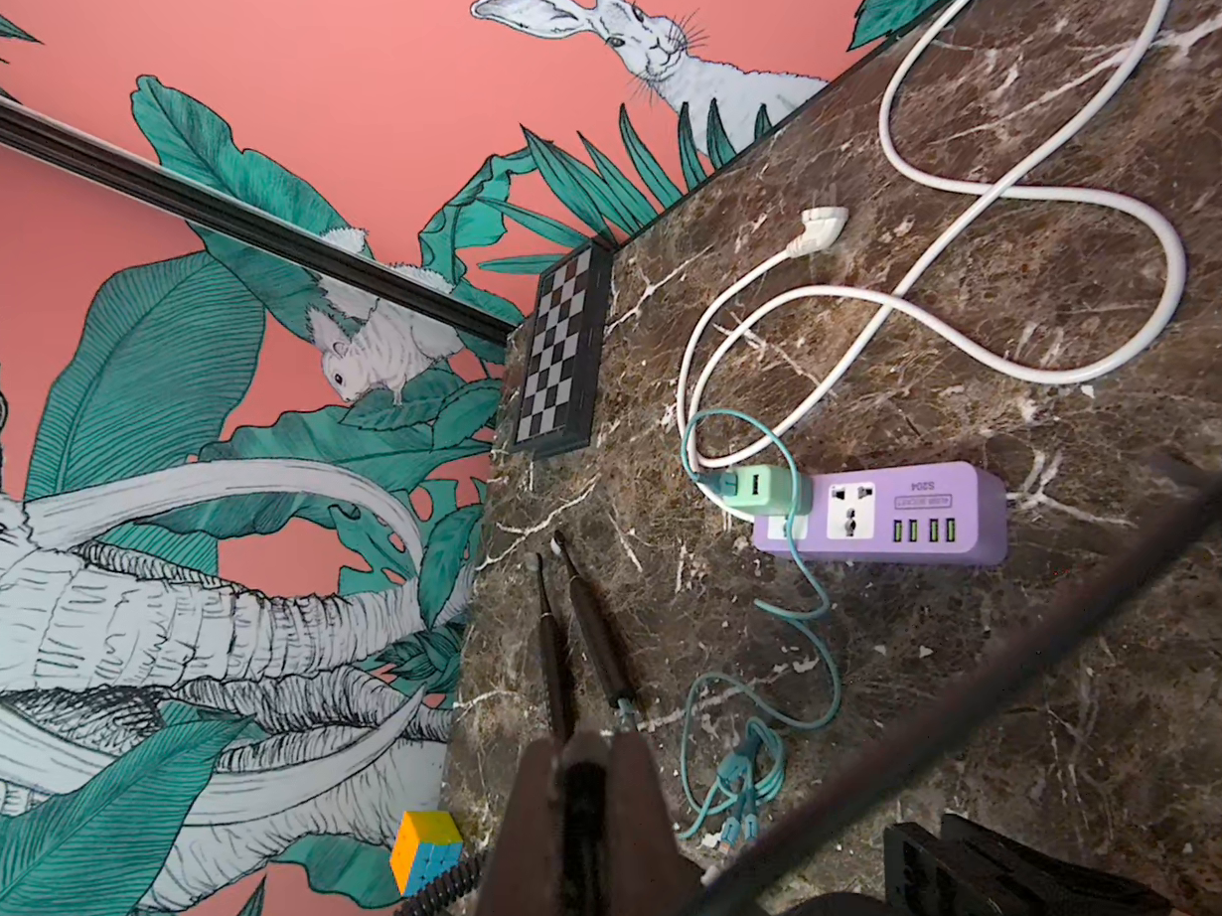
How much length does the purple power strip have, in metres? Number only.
0.12
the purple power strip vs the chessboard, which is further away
chessboard
